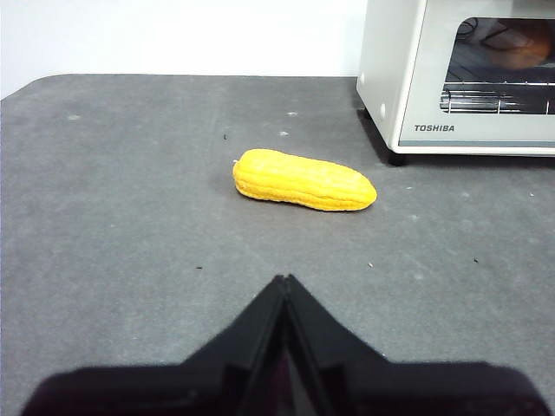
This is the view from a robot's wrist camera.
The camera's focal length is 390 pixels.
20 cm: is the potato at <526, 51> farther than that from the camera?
Yes
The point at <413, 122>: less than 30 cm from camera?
No
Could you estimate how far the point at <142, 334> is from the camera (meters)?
Looks like 0.249 m.
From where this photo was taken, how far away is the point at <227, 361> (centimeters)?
Somewhere near 7.9 cm.
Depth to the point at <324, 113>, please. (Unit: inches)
It's 22.5 in away.
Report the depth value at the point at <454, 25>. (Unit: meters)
I'd say 0.345 m.
